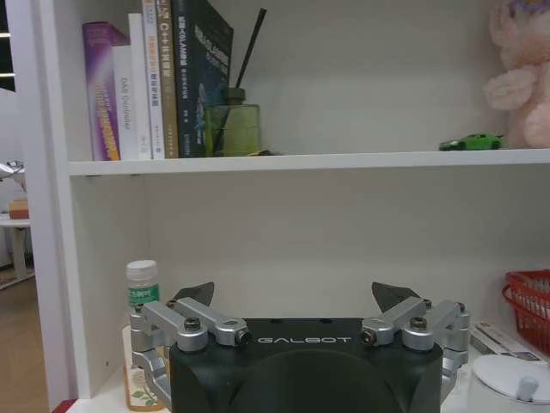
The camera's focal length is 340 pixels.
Input: I want to know how far the tiny green toy car @ (470, 142) is from the camera.
Output: 44.5 centimetres.
Input: What's the range from the camera to pixel (442, 221)?
Output: 67.7 centimetres.
Input: Determine whether pixel (159, 185) is positioned at a distance of less than 28 centimetres from the camera. Answer yes or no.
Output: No.
Input: Find which of pixel (474, 369) and pixel (182, 83) lies farther from the camera.
Output: Pixel (182, 83).
Input: Work out how far pixel (88, 42) is from the camera's viewpoint.
Output: 49.3 centimetres.
